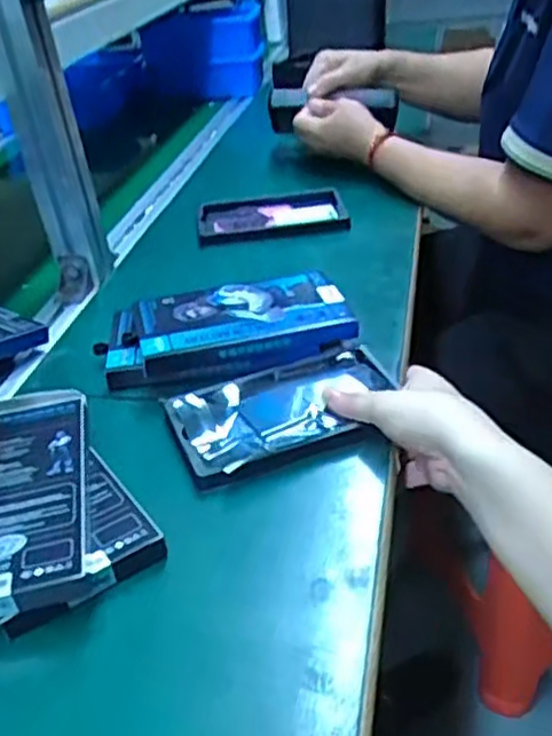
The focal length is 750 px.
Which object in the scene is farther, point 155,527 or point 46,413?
point 46,413

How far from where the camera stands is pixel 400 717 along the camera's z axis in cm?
105.3

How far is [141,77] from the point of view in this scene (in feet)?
4.640

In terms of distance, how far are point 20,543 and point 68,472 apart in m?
0.058

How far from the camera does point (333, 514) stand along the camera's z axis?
0.450m

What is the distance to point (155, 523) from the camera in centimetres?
43.6

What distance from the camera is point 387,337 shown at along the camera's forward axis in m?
0.611

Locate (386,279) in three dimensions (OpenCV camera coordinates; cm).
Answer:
(10.3, -8.2, 70.2)

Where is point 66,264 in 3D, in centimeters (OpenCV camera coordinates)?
(-19.8, -9.7, 71.9)

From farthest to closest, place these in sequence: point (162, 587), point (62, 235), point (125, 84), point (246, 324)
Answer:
point (125, 84)
point (62, 235)
point (246, 324)
point (162, 587)

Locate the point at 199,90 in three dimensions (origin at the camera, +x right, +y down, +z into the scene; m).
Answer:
(-0.136, -0.495, 1.371)

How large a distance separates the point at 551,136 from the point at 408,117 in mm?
266

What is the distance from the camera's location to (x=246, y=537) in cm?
43.7

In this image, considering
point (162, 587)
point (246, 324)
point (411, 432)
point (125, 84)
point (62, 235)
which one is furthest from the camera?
point (125, 84)

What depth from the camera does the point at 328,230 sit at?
0.810 metres

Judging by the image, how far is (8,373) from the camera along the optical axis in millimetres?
633

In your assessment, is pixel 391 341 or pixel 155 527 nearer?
pixel 155 527

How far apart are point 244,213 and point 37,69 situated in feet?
0.942

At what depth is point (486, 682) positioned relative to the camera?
3.480ft

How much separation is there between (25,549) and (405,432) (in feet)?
0.771

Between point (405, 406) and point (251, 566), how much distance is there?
0.140 meters

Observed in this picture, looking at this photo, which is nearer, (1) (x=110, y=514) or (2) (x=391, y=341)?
(1) (x=110, y=514)

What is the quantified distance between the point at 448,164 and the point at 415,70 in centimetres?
25.2
